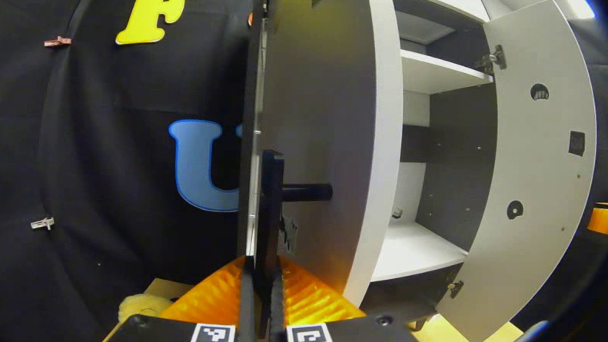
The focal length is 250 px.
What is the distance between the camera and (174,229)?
0.699 meters

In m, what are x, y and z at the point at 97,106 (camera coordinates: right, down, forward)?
(-0.649, -0.222, 0.552)

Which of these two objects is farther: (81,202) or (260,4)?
(81,202)

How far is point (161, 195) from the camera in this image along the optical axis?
0.670m

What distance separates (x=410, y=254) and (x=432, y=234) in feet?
0.552

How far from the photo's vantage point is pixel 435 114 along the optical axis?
65.2 centimetres

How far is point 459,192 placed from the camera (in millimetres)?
546

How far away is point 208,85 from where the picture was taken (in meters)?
0.644

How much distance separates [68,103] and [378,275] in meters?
1.039

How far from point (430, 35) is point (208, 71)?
0.674 meters

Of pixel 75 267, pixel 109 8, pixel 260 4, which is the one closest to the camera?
pixel 260 4

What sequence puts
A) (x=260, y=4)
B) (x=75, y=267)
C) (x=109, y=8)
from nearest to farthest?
1. (x=260, y=4)
2. (x=109, y=8)
3. (x=75, y=267)

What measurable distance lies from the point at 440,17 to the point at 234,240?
0.922m

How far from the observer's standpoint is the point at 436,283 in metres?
0.540

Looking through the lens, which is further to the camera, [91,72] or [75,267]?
[75,267]

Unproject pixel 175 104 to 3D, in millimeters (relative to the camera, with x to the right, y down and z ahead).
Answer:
(-375, -222, 629)

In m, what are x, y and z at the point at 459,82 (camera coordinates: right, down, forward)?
(0.388, -0.221, 0.473)

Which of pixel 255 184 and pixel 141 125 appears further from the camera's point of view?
pixel 141 125

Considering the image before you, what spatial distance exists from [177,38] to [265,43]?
0.520 m

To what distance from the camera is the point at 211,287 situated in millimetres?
98

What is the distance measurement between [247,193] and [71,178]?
73.3cm

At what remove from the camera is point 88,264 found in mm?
612

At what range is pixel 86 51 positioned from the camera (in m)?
0.487
